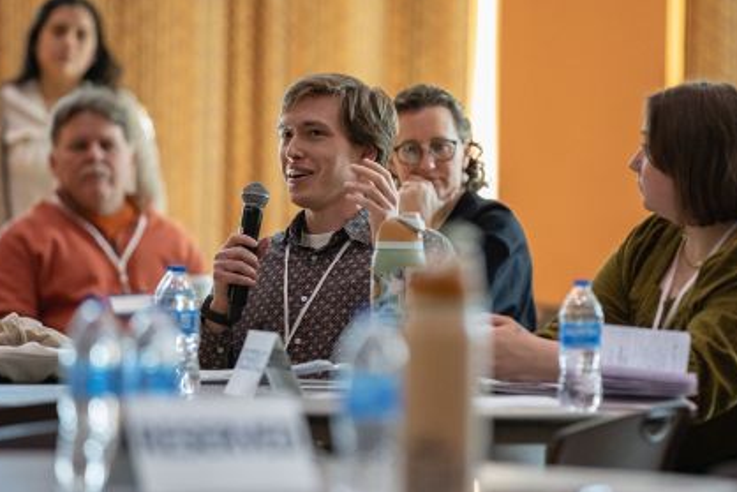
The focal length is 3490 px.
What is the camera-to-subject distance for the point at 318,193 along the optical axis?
818cm

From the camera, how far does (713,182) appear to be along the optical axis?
748cm

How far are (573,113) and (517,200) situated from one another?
0.40 m

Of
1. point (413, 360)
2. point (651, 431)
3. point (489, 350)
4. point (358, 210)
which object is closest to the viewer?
point (413, 360)

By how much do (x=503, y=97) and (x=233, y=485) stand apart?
31.2ft

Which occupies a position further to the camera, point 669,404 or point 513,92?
point 513,92

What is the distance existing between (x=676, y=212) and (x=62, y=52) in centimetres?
503

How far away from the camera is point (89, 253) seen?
32.8ft

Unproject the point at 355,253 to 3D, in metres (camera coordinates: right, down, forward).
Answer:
(-0.03, 0.02, 8.01)

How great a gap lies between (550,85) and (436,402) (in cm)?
955

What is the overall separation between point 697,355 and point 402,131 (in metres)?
3.39

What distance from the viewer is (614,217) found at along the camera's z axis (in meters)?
12.7

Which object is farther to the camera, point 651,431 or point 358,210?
point 358,210

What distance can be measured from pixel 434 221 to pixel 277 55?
396cm

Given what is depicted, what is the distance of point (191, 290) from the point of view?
7877 millimetres

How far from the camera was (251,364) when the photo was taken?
19.7 ft

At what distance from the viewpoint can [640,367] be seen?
21.6ft

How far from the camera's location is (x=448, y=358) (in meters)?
3.31

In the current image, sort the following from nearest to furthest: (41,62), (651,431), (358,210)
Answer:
(651,431), (358,210), (41,62)

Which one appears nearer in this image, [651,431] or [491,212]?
[651,431]

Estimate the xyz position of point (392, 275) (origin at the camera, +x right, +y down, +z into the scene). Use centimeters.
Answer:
(5, 6, 695)

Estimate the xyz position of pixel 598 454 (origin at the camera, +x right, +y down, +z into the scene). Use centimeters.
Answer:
(35, 32, 529)

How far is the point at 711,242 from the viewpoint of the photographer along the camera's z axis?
303 inches
